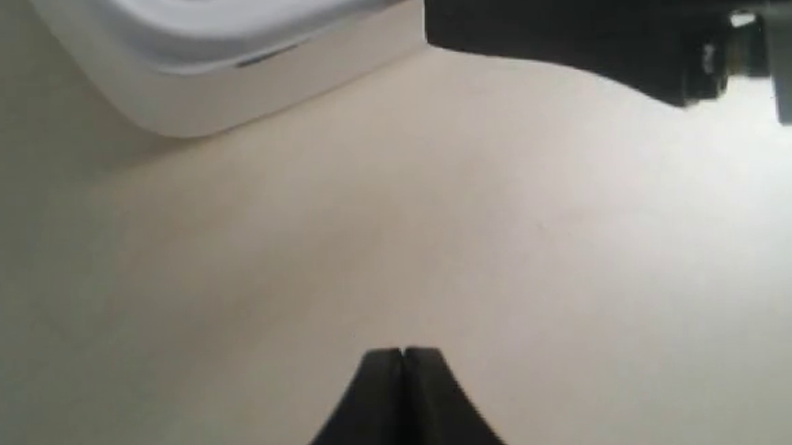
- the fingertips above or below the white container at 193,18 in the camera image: below
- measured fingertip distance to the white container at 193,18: 83 mm
